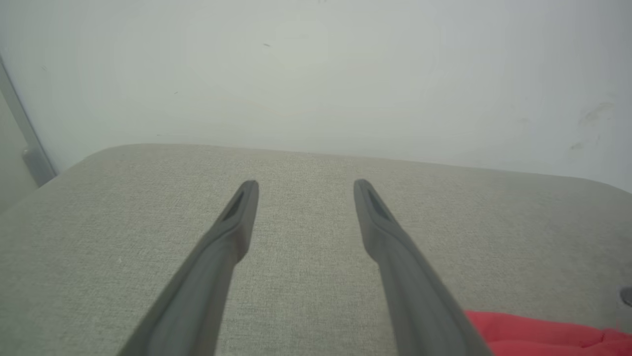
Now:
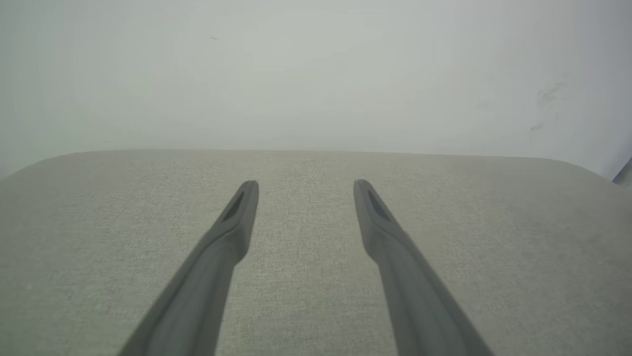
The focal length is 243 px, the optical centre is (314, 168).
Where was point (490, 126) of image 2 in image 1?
[528, 142]
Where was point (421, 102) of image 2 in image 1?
[459, 114]
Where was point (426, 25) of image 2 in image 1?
[471, 40]
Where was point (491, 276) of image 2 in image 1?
[530, 288]
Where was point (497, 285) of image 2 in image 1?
[536, 296]
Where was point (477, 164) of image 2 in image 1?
[516, 180]
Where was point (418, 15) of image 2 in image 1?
[464, 29]
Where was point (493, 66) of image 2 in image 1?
[535, 82]
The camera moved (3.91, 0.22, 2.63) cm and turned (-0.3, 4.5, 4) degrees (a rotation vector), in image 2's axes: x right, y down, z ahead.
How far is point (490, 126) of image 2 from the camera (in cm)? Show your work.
Same point in image 1: (528, 142)
Lens distortion: too large to triangulate
Depth ≈ 65.1 cm
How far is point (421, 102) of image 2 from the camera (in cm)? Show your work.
Same point in image 1: (459, 114)
Lens distortion: small
Without the rotation = (459, 114) rotated by (0.3, -4.5, -4) degrees = (430, 106)
Shift in x = 430 − 421 = 9 px, too small to triangulate
Depth ≈ 59.2 cm
